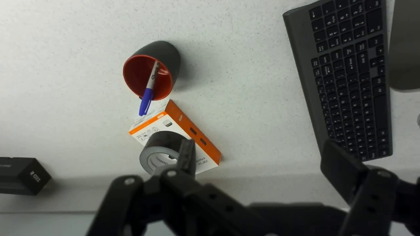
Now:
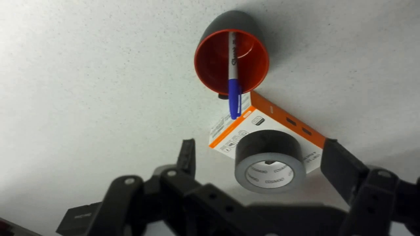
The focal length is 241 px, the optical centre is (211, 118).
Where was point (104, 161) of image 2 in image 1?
[38, 122]
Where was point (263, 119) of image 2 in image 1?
[171, 123]
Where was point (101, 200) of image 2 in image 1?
[24, 156]
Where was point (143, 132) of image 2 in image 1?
[79, 107]
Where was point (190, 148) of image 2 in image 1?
on the gripper
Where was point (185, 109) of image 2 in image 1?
[118, 99]
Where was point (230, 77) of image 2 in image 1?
[147, 86]
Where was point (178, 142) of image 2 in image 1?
[107, 123]
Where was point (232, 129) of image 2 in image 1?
[148, 124]
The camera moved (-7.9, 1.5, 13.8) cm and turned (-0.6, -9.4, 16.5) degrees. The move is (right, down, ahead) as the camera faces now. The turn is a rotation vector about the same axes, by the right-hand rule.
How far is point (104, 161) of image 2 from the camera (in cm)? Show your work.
In image 1: (38, 122)
Lens distortion: small
With the camera's turn undone = (38, 122) rotated by (0.6, 9.4, -16.5) degrees = (99, 158)
Shift in x = 99 - 104 = -5 px, too small to triangulate
Depth by eye: about 59.5 cm
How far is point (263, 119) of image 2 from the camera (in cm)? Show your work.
In image 1: (171, 123)
Lens distortion: small
With the camera's turn undone = (171, 123) rotated by (0.6, 9.4, -16.5) degrees = (213, 126)
Shift in x = 213 - 263 = -50 px
Pixels from centre = 213 - 211 = 2 px
Depth = (focal length * move right - pixels from centre * move ahead) / shift = (241 * (-7.9) - 2 * 13.8) / (-50) = (-1903.9 - 27.6) / (-50) = -1931.5 / (-50) = 38.6 cm
